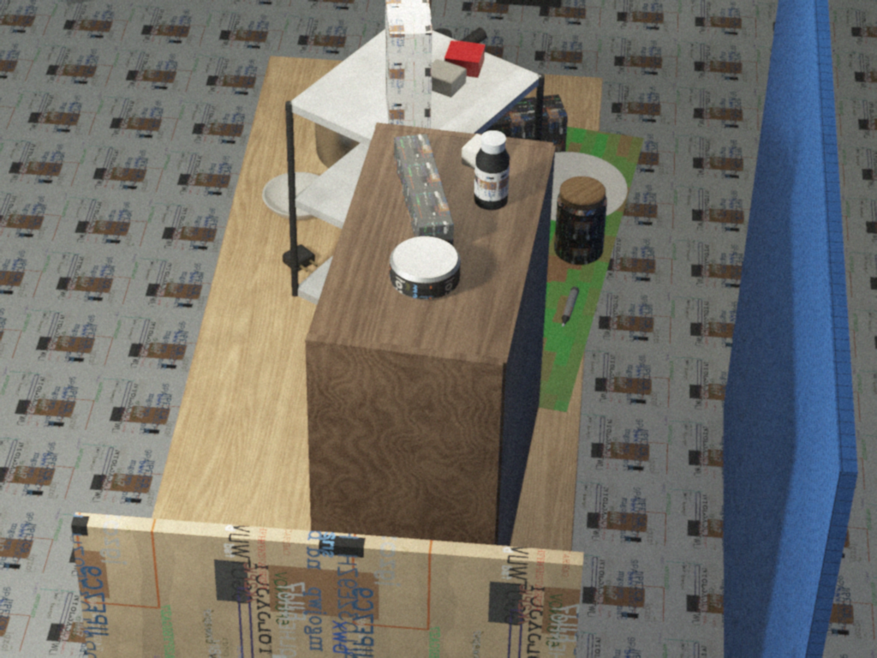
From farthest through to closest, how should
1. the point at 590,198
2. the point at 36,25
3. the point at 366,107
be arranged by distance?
1. the point at 36,25
2. the point at 590,198
3. the point at 366,107

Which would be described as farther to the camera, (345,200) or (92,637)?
(345,200)

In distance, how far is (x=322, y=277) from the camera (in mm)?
3487

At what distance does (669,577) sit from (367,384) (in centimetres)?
147.1

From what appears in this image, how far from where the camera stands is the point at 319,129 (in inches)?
144.82

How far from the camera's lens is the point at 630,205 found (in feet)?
15.959

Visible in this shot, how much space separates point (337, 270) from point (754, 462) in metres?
1.046

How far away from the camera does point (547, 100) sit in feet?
12.197

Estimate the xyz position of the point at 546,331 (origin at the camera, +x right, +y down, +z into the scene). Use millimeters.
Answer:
(161, 3, 3423)

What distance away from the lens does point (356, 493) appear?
286.6 cm

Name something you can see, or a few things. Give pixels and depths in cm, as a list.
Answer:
- block (466,56): 328.5 cm
- jar (581,220): 347.3 cm

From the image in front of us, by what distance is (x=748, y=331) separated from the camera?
3902 mm

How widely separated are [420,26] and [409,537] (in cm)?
69.3

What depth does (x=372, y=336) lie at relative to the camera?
8.914ft

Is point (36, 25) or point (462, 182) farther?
point (36, 25)

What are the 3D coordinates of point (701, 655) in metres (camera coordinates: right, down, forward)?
(0.448, 0.558, 3.940)

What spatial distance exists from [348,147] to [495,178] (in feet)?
2.701

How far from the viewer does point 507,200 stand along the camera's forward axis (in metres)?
2.906
